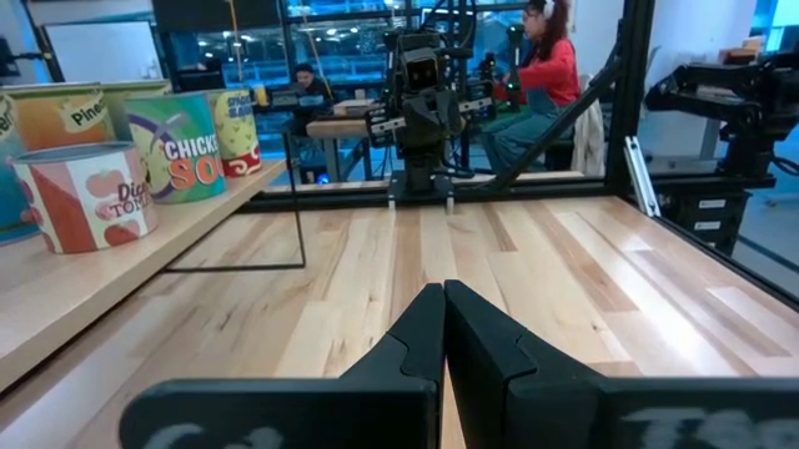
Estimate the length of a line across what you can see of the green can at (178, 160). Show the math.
Actual size ~ 8.4 cm
Edge pixels: (165, 96), (187, 201)
Apparent size = sqrt((187 - 165)**2 + (201 - 96)**2) = 107 px
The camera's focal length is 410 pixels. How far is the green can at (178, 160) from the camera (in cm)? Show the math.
Depth = focal length * actual size / apparent size = 410 * 8.4 / 107 = 32.2 cm
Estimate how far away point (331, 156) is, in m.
2.244
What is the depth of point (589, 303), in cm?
43.1
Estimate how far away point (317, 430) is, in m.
0.037
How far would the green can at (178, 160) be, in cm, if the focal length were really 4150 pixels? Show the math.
Depth = focal length * actual size / apparent size = 4150 * 8.4 / 107 = 325.8 cm
